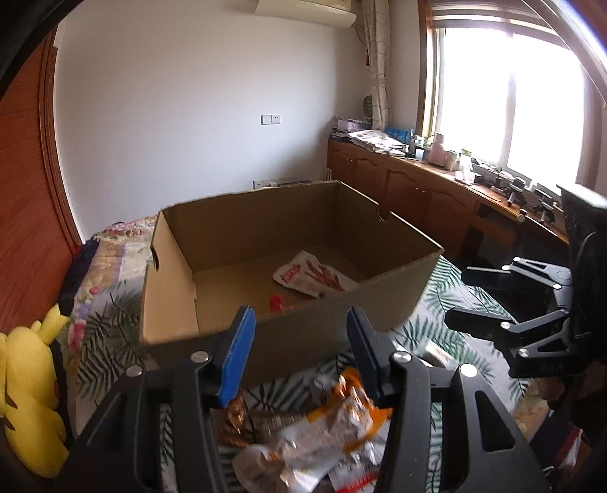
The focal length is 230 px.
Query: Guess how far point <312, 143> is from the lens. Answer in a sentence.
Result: The depth of point <312, 143> is 206.5 centimetres.
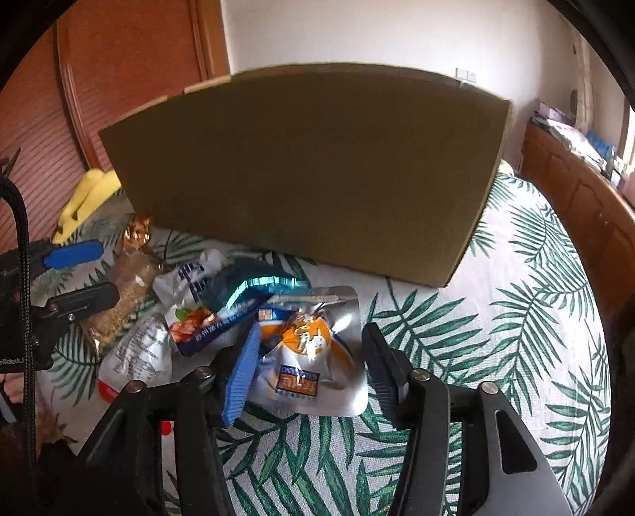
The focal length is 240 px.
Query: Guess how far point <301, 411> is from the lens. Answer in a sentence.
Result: The depth of point <301, 411> is 9.4 centimetres.
